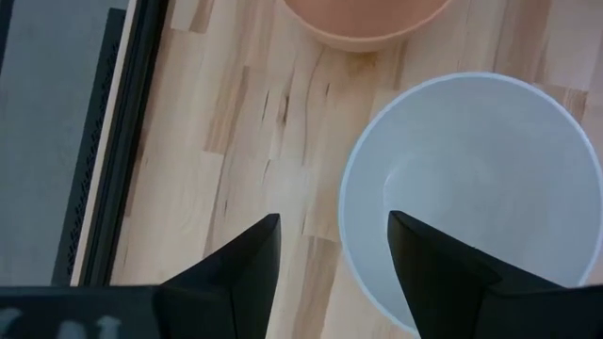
The orange bowl near (356,24) lies roughly 0.242m from the fingertips.
Measured sideways from the fingers, the position of the white bowl near (474,158) is 0.127m right.
Counting only the direction the gripper points, the white bowl near (474,158) is ahead of the jaw tips by 0.139m.
